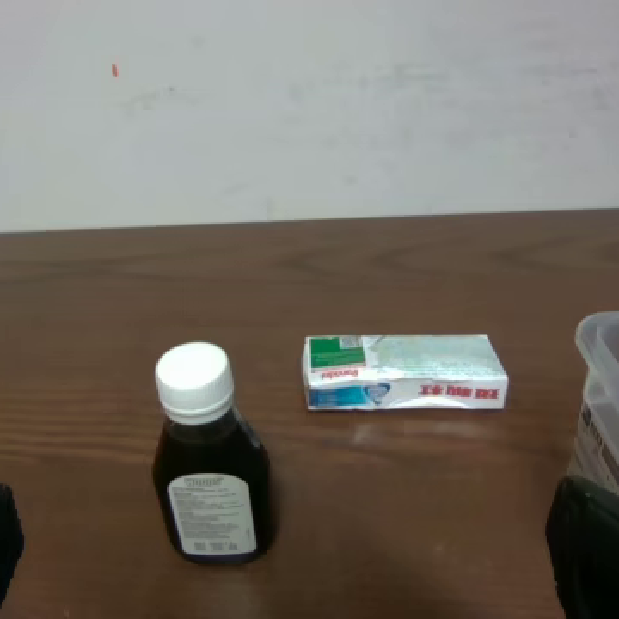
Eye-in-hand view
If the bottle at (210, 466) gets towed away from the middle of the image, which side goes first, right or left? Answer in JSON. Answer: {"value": "left"}
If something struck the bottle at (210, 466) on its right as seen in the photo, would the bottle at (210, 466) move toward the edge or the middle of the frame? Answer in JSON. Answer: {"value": "the edge"}
